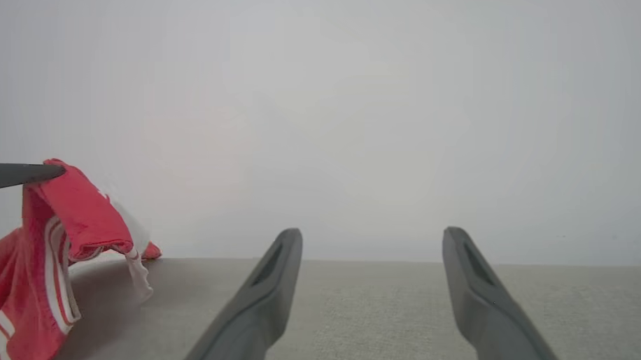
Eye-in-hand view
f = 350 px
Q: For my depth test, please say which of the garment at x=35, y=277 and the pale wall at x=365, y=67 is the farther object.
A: The pale wall
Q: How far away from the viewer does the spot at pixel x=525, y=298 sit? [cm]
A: ~29.0cm
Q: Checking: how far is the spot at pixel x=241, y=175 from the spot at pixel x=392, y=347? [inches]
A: ~15.5in
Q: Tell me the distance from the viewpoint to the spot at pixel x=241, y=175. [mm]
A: ~592mm
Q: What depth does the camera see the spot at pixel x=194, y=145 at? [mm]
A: ~603mm
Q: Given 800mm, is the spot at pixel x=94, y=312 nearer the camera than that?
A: Yes
